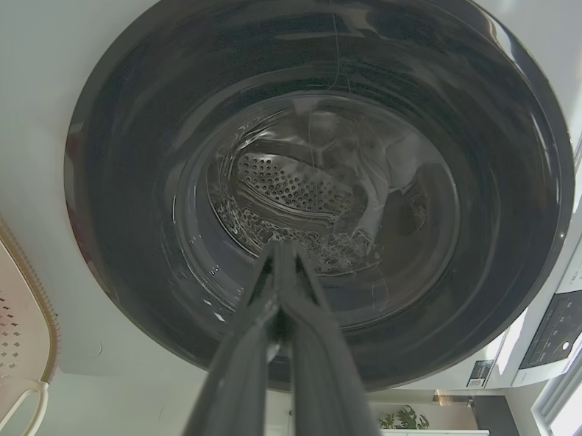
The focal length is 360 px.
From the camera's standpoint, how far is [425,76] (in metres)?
0.289

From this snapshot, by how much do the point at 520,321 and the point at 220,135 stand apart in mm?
440

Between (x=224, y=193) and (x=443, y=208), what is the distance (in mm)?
236

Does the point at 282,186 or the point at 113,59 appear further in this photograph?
the point at 282,186

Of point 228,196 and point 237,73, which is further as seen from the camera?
point 228,196

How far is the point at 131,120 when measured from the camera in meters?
0.323

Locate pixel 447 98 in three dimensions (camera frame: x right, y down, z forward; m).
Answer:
(0.125, -0.096, 0.295)

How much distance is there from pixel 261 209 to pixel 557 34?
0.318 metres

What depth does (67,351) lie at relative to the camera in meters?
0.561

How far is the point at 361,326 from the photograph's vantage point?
457 millimetres

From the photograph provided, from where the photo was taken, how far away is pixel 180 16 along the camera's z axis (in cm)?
27.7

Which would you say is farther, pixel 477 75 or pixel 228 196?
pixel 228 196

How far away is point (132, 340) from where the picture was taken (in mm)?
526

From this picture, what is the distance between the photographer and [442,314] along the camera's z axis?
0.412m

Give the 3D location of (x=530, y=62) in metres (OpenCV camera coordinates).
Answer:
(0.170, -0.111, 0.262)

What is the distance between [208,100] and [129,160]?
9.7 centimetres

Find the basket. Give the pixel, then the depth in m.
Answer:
[20, 313], 0.415 m

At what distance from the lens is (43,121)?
1.160 feet
